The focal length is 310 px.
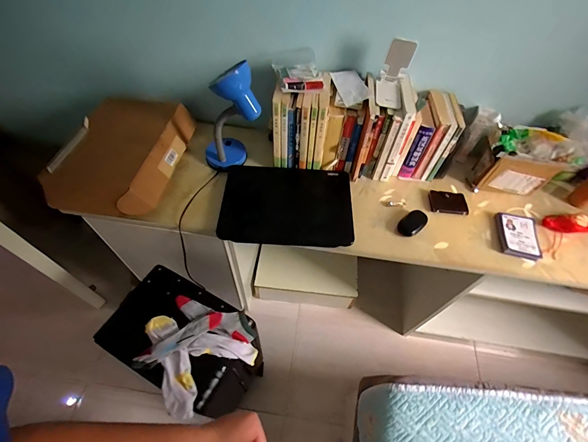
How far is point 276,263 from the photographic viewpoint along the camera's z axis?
133.3 cm

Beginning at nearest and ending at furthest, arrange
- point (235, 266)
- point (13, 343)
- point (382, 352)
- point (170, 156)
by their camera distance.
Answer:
1. point (170, 156)
2. point (235, 266)
3. point (382, 352)
4. point (13, 343)

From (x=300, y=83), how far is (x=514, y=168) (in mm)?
635

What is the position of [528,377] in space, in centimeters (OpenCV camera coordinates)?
(103.7, 69.2, 135.7)

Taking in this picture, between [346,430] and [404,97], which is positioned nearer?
[404,97]

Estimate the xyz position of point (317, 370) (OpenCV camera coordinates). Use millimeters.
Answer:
(98, 628, 1293)

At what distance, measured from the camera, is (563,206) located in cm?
89.3

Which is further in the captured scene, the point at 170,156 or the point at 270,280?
the point at 270,280

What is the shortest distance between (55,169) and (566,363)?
198.0cm

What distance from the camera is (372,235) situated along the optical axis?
82.7cm

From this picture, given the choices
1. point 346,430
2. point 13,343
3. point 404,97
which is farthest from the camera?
point 13,343

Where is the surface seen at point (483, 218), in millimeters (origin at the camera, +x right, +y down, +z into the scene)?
(545, -7, 884)

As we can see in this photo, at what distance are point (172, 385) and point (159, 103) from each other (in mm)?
759

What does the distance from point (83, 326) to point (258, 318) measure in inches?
41.05

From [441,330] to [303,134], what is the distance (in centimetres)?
102.4

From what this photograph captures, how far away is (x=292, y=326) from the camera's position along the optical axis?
1348mm

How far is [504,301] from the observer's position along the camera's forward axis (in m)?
1.203

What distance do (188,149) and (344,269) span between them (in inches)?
31.36

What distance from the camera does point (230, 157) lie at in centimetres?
92.5

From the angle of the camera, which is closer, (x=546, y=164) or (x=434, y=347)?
(x=546, y=164)

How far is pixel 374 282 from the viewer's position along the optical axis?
138.8cm

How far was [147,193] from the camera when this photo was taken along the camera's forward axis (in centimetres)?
80.0

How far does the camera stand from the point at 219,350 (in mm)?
749
